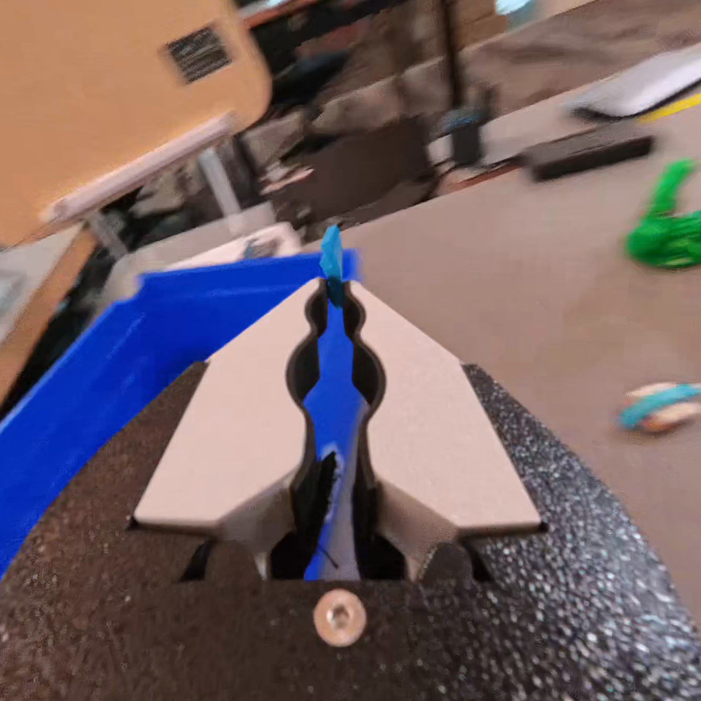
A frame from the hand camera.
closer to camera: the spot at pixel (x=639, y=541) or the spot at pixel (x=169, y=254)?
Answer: The spot at pixel (x=639, y=541), it seems.
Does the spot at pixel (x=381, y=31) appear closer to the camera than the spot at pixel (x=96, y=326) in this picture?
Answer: No.
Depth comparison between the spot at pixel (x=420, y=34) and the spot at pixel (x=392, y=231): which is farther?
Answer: The spot at pixel (x=420, y=34) is the more distant one.
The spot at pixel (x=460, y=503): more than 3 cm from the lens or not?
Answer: Yes.
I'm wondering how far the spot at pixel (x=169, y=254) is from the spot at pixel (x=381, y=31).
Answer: Approximately 374.7 cm.
